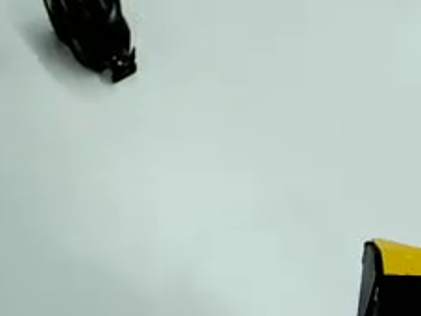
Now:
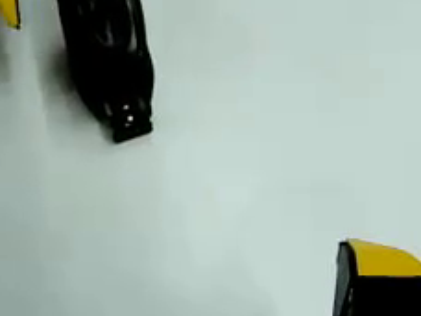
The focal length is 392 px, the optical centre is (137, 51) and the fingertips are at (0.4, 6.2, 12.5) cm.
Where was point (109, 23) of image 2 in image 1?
out of view
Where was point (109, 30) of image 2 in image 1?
[102, 1]
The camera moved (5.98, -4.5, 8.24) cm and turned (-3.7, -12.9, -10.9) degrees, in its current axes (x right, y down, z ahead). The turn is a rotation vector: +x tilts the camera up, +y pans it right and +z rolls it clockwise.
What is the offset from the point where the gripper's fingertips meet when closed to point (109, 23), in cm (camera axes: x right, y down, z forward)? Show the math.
Match in image 1: out of view, so can't triangulate
Depth ≈ 20.5 cm
Right of the camera = (x − centre x) × depth ÷ focal length = (109 − 137) × 20.5 ÷ 392 = -1.5 cm
Down from the camera = (y − centre y) × depth ÷ focal length = (23 − 51) × 20.5 ÷ 392 = -1.5 cm
Offset = (right, down, depth) − fingertips = (-1.5, -1.5, 20.5) − (0.4, 6.2, 12.5) = (-1.9, -7.7, 8.0) cm
Is that point where the fingertips would close? no
